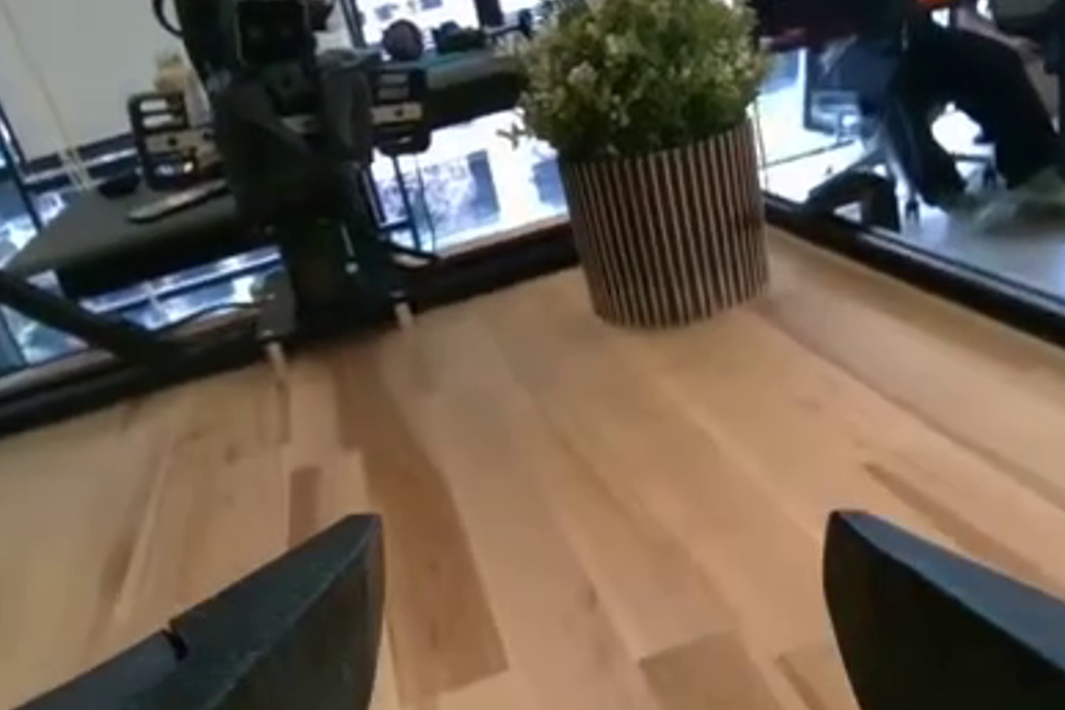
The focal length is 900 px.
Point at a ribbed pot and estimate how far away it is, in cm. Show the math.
Position in the image: (664, 205)
Opposite edges: (578, 253), (760, 212)
Span in pixels = √((760 − 578)² + (253 − 212)²) = 187 px
Actual span ≈ 12.4 cm
Distance = focal length × actual span ÷ span in pixels = 900 × 12.4 ÷ 187 = 59.7 cm
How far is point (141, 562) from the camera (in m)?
0.479
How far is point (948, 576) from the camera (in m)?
0.085
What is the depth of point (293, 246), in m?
0.711
